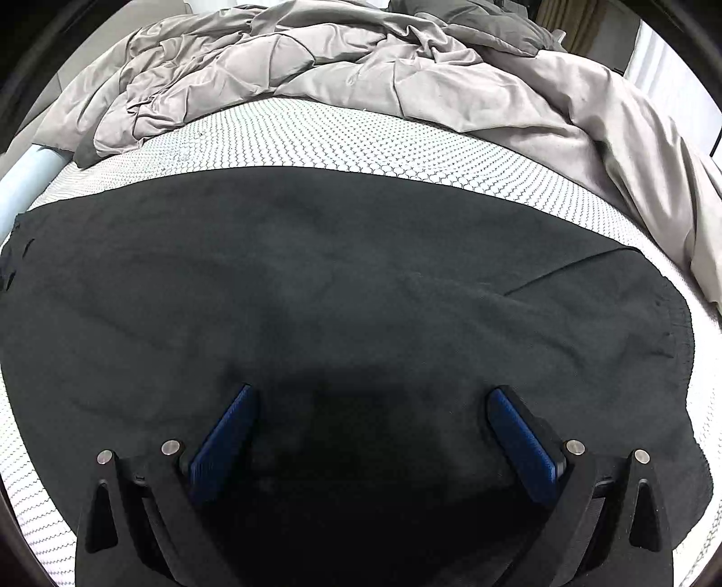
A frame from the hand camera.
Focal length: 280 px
Give me the depth of the point at (372, 421). Use meters. Roughly is fine.
Answer:
0.10 metres.
In the actual world, the point at (541, 498) is how far from the point at (423, 256)? Use meters. Roughly is fine.
Answer:
0.13 metres.
Say the depth of the point at (267, 477). Use meters. Roughly is fine.
Answer:
0.09 metres.
So is the point at (576, 472) further from the camera than 0.03 metres, would you say?
Answer:
Yes.
